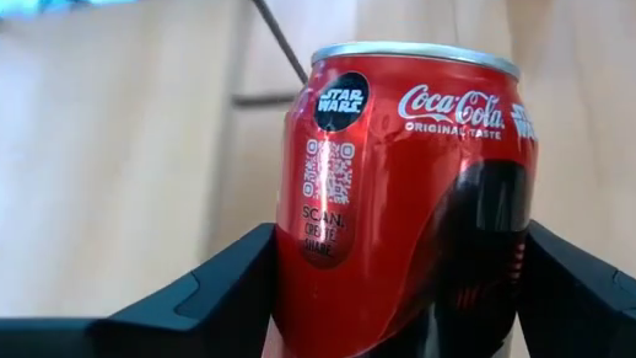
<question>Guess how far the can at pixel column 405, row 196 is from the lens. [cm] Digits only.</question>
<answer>7.8</answer>
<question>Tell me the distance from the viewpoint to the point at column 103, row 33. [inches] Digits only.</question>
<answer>19.5</answer>
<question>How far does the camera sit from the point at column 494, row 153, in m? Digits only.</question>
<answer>0.079</answer>
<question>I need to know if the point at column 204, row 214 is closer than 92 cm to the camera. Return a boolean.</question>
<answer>True</answer>
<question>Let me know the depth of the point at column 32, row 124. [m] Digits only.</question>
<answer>0.474</answer>
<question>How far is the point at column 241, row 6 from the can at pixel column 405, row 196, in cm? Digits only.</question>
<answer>43.0</answer>
